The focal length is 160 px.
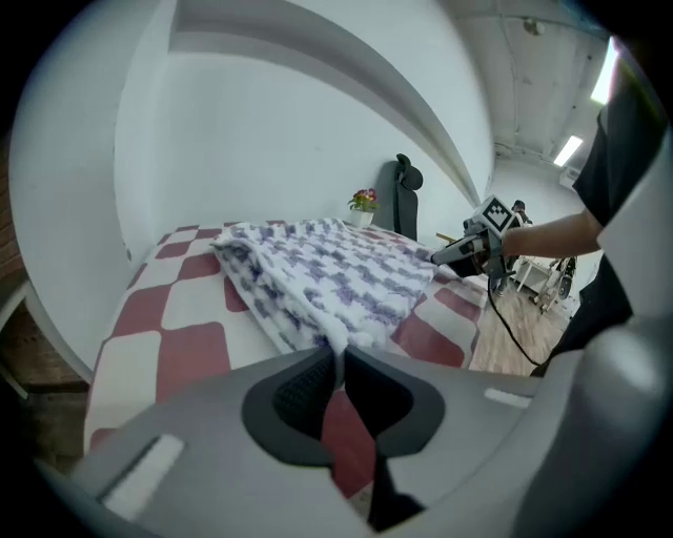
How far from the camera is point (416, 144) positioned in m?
0.864

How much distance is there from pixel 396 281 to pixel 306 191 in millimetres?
532

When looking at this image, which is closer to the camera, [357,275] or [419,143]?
[357,275]

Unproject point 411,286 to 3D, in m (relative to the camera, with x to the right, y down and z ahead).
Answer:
(0.118, 0.029, 0.231)

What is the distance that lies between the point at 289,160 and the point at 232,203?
0.833ft

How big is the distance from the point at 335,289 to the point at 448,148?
1623mm

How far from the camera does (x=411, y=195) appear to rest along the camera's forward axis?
92.7 centimetres

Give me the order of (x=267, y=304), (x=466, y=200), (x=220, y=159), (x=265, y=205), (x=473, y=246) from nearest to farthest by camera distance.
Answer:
(x=267, y=304) < (x=473, y=246) < (x=220, y=159) < (x=265, y=205) < (x=466, y=200)

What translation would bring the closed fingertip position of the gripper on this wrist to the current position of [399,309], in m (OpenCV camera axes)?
(0.067, -0.004, 0.067)

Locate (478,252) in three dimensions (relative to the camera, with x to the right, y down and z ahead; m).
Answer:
(0.300, -0.031, 0.264)

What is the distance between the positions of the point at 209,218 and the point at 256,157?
0.251 metres

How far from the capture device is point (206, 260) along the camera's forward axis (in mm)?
226

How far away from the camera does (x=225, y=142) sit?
0.351 metres

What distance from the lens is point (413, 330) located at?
167 millimetres

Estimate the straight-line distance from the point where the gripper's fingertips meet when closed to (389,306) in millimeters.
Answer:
87

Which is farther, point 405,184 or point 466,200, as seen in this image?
point 466,200

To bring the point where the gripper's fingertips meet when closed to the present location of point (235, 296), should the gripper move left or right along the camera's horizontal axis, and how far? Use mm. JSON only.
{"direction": "left", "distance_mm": 124}

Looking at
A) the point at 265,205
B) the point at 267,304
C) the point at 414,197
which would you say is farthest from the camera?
the point at 414,197

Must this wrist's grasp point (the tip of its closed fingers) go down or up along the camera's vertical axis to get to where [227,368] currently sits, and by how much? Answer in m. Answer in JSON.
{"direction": "down", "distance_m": 0.025}

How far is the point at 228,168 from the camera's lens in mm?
395

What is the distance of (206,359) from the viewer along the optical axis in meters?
0.096

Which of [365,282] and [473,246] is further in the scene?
[473,246]

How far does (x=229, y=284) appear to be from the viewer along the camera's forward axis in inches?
7.09

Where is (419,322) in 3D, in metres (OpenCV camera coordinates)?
(0.106, 0.069, 0.182)

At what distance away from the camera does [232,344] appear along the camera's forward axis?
0.117 metres

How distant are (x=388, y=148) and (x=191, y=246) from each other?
3.254 ft

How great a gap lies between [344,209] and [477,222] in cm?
59.1
